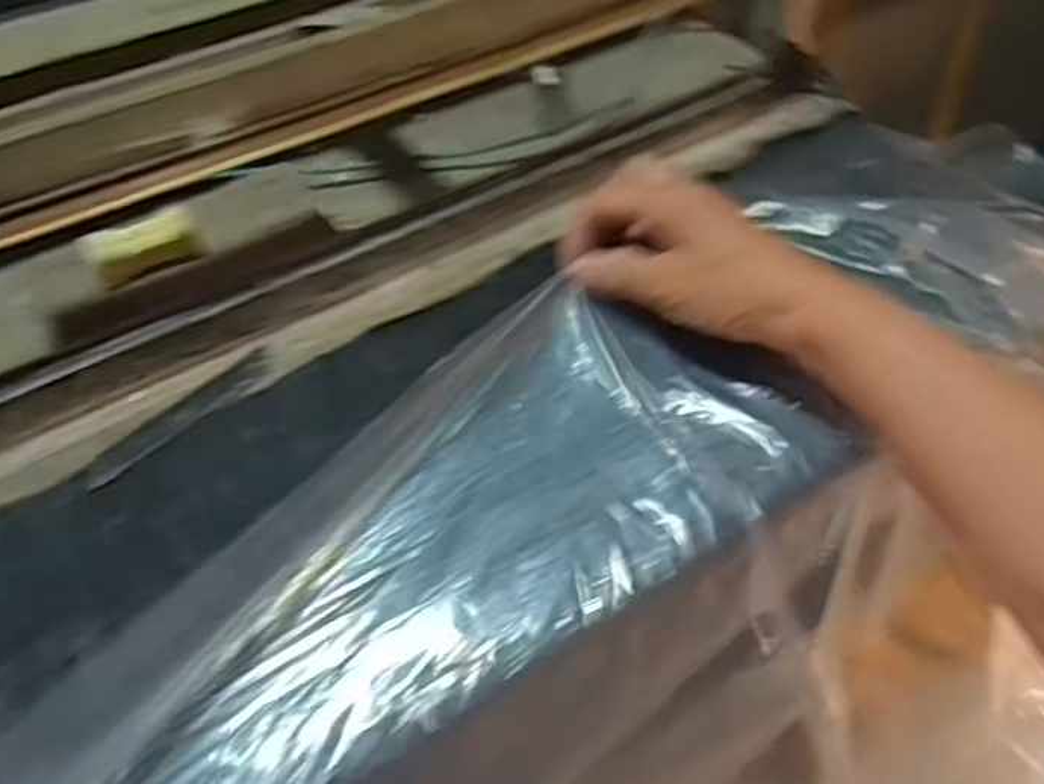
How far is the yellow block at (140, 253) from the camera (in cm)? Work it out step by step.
Endpoints: (84, 258), (193, 221)
Actual size ≈ 5.8 cm
Size in pixels = √((193 − 84)² + (258 − 221)²) = 115 px
Focal length ≈ 860 px
Depth = focal length × actual size ÷ size in pixels = 860 × 5.8 ÷ 115 = 43.4 cm
